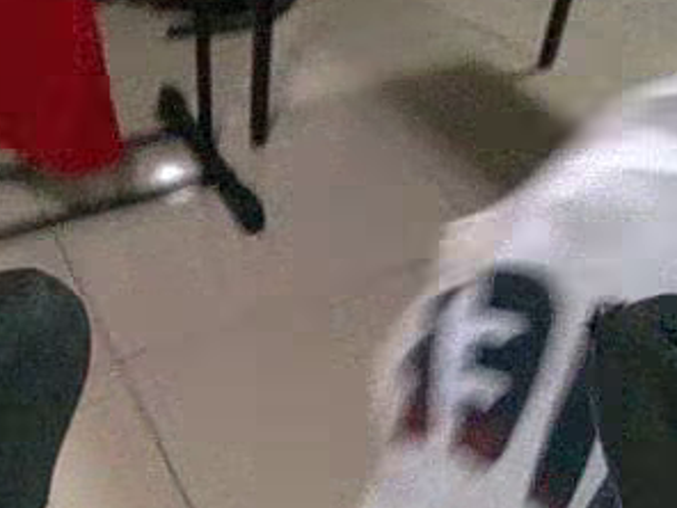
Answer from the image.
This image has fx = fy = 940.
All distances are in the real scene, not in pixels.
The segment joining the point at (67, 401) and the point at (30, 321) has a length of 1.5cm.
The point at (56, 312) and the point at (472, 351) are 29.8cm apart.
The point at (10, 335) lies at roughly 7.9cm from the camera.
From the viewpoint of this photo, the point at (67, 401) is 9.5cm away.
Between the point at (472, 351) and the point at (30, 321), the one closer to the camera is the point at (30, 321).
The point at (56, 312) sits 9.0cm from the camera.
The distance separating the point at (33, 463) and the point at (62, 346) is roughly 1.3cm.
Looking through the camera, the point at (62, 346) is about 9.0cm away.
